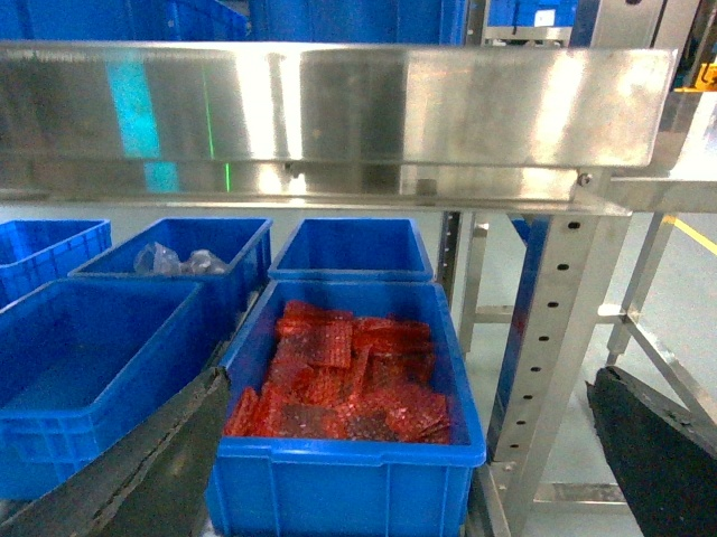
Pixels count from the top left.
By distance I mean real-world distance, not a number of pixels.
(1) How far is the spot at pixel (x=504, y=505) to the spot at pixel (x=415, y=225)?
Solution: 78.7 cm
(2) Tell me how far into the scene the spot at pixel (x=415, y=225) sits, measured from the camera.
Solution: 130.3 cm
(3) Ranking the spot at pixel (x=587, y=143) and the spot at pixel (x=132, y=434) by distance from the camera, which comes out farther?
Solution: The spot at pixel (x=587, y=143)
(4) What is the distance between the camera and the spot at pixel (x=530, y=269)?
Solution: 49.9 cm
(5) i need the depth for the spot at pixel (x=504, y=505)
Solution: 71.3 cm
